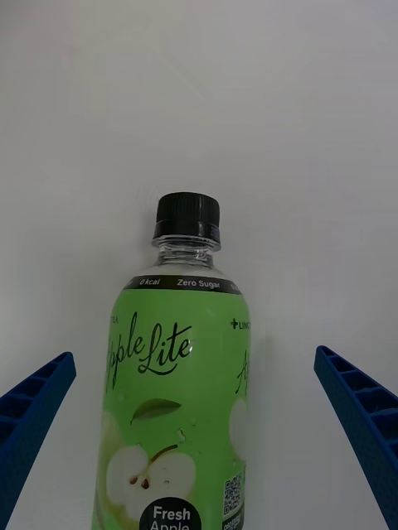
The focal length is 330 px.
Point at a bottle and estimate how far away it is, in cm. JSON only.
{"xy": [173, 389], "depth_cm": 11.6}
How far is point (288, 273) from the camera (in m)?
0.183
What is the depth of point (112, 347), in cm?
13.2
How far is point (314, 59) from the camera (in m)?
0.199
